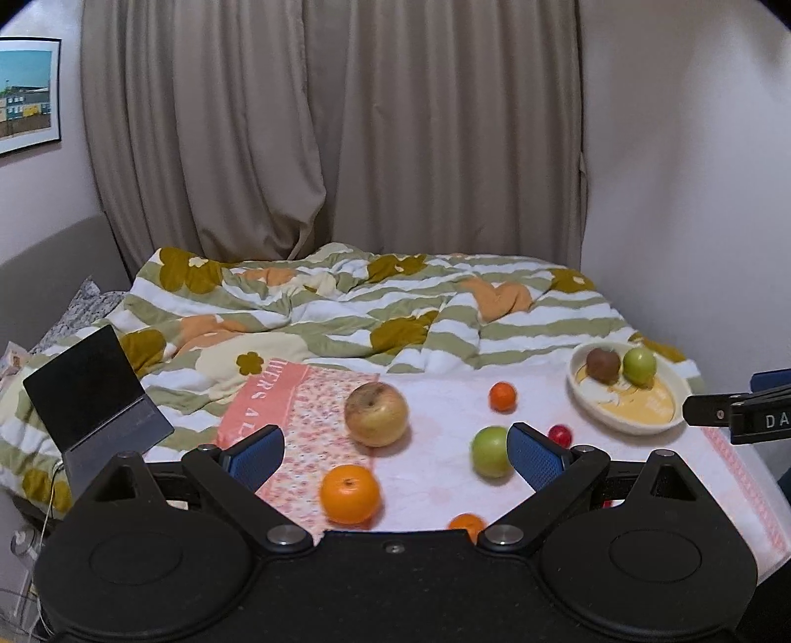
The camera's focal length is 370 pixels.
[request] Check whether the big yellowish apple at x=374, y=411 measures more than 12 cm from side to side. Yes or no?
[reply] no
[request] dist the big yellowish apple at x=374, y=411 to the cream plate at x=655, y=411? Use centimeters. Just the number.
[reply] 38.2
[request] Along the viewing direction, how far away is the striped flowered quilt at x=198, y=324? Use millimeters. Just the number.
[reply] 935
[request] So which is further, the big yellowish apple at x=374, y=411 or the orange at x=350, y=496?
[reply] big yellowish apple
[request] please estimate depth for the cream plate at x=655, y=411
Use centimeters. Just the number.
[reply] 41.4
